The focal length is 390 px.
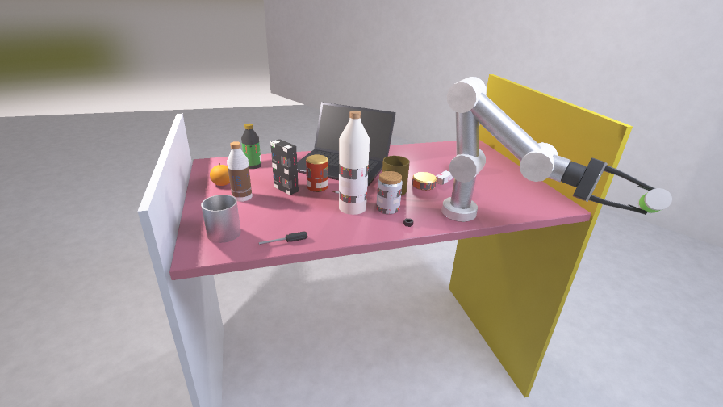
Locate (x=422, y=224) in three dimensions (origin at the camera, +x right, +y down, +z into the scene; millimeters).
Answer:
(184, 64, 1186)

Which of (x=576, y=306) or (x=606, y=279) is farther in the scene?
(x=606, y=279)

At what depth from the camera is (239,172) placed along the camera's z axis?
1220 millimetres

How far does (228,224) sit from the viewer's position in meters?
1.052

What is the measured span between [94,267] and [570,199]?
259.3 centimetres

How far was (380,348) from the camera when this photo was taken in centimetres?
194.1

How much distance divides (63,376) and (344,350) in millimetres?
1255

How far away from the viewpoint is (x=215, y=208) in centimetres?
110.6

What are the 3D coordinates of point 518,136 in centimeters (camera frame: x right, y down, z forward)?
(41.8, -17.7, 104.8)

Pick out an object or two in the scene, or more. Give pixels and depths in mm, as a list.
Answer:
- mug [221,220]: 1037 mm
- can [424,181]: 1368 mm
- bottle [251,146]: 1444 mm

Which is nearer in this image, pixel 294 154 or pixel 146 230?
pixel 146 230

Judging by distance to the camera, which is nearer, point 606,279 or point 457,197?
point 457,197

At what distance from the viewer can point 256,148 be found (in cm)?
145.9

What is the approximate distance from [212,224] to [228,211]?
56mm

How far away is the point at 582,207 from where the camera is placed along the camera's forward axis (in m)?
1.314

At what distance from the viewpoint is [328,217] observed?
1203mm

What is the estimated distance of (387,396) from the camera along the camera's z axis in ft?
5.639

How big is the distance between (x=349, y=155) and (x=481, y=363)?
4.349 feet
